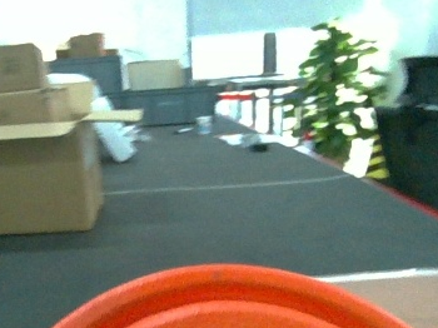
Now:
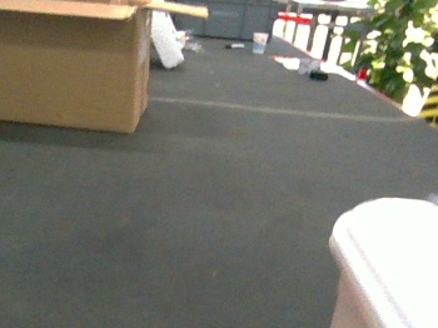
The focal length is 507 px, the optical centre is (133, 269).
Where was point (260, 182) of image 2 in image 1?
[209, 258]
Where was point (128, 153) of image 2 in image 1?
[86, 250]
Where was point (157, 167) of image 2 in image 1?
[113, 259]
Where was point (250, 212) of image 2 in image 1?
hidden
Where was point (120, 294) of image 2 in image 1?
out of view
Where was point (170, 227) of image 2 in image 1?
hidden
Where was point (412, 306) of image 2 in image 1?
out of view
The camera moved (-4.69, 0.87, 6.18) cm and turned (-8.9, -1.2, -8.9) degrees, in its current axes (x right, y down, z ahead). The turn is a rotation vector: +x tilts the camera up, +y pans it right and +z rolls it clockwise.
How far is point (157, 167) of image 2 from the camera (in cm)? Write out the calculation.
In image 1: (113, 259)
Lens distortion: small
Without the rotation = (113, 259) rotated by (8.9, 1.2, 8.9) degrees = (131, 177)
Parallax in x = 131 - 157 = -26 px
Pixels from centre = 131 - 133 = -2 px
Depth = (focal length × move right - pixels from centre × move ahead) / parallax = (507 × (-4.69) - (-2) × 6.18) / (-26) = (-2377.83 - (-12.36)) / (-26) = -2365.47 / (-26) = 91.0 cm
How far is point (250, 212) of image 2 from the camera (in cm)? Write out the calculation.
In image 1: hidden, so can't triangulate
Estimated depth ≈ 77.8 cm
